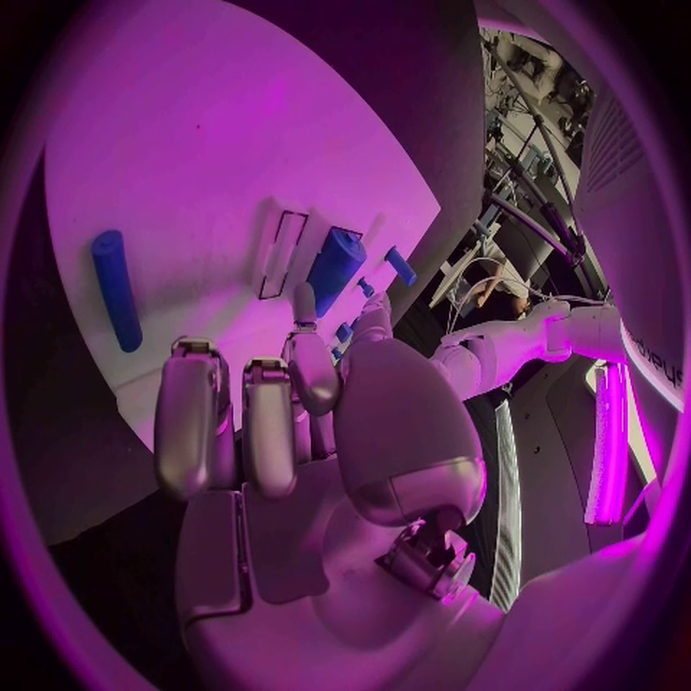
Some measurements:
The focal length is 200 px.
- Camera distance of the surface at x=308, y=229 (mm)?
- Approximately 111 millimeters.
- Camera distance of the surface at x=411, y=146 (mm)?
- Approximately 130 millimeters.
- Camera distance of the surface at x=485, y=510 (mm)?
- Approximately 1215 millimeters.
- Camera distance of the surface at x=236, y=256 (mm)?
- Approximately 103 millimeters.
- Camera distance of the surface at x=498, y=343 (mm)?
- Approximately 305 millimeters.
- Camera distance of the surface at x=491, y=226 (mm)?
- Approximately 1024 millimeters.
